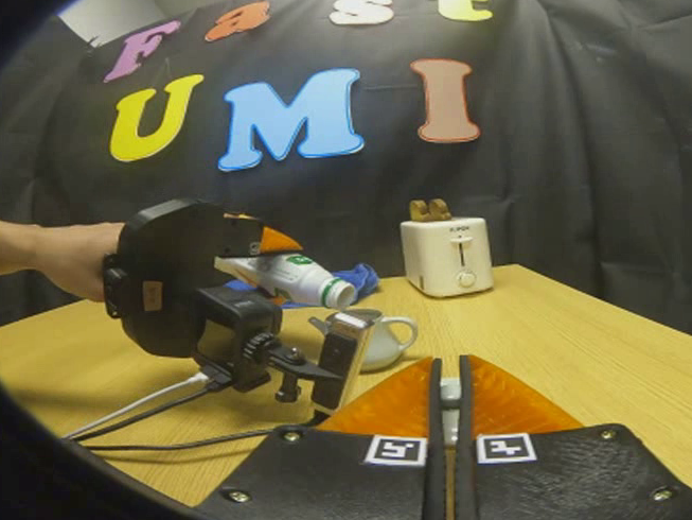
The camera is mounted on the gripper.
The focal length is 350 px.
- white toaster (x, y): (447, 255)
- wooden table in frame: Yes
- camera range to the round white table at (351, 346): Round white table not found
